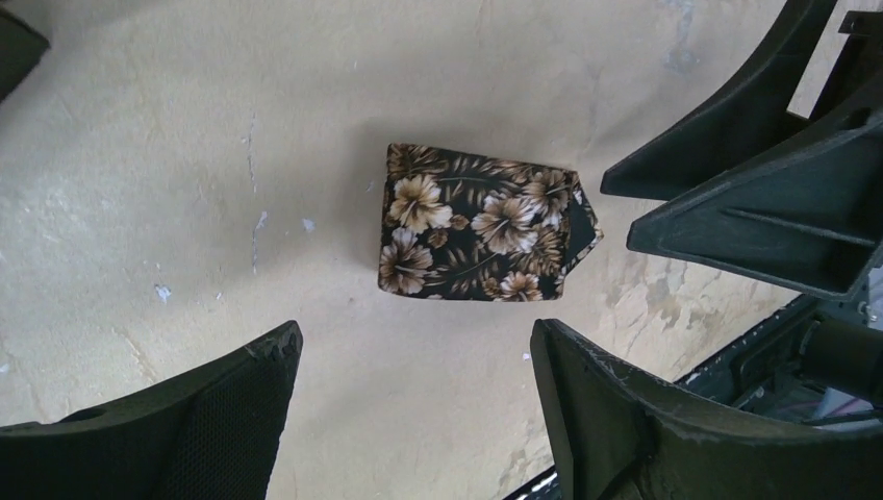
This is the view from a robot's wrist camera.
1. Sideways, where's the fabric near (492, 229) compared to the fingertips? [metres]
right by 0.027 metres
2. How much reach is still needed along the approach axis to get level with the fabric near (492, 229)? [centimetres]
6.1 centimetres
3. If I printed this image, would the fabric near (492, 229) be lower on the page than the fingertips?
no
